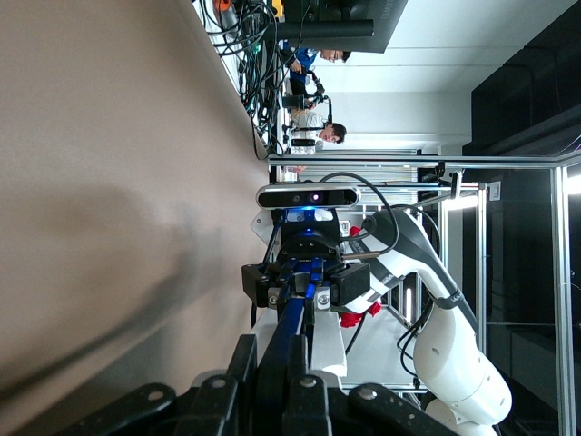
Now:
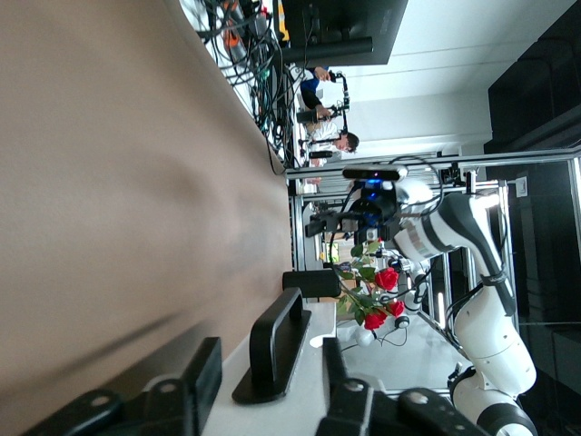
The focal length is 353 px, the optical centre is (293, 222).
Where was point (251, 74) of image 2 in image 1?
[240, 46]
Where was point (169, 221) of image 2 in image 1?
[136, 205]
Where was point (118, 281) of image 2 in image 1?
[63, 280]
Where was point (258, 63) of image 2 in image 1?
[249, 34]
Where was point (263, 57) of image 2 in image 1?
[255, 28]
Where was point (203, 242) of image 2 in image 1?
[176, 232]
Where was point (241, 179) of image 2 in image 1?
[222, 161]
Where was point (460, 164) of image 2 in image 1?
[446, 164]
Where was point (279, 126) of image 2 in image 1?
[265, 108]
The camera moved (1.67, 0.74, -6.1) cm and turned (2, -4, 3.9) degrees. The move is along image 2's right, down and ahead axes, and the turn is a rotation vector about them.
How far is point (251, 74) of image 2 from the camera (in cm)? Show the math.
In image 1: (240, 46)
Lens distortion: small
With the camera's turn undone = (240, 46) rotated by (-2, 4, -3.9) degrees = (255, 66)
Disparity in y = 66 − 74 = -8 px, too small to triangulate
Estimated depth ≈ 79.1 cm
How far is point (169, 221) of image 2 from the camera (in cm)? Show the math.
In image 1: (136, 205)
Lens distortion: small
With the camera's turn undone = (136, 205) rotated by (-2, 4, -3.9) degrees = (164, 227)
Disparity in y = 227 − 221 = 6 px, too small to triangulate
Estimated depth ≈ 42.4 cm
